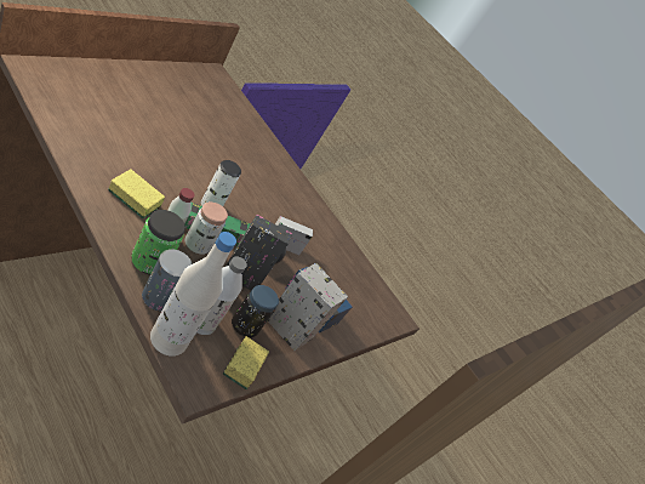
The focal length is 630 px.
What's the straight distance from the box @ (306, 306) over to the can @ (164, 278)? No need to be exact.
1 foot.
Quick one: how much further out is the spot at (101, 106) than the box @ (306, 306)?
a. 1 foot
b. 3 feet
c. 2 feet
a
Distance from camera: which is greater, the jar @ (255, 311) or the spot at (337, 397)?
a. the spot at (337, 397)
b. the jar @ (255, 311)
a
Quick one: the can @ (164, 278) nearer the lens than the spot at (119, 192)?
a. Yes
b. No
a
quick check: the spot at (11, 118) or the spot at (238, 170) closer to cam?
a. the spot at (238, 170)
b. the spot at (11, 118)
a
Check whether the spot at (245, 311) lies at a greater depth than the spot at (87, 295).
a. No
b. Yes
a
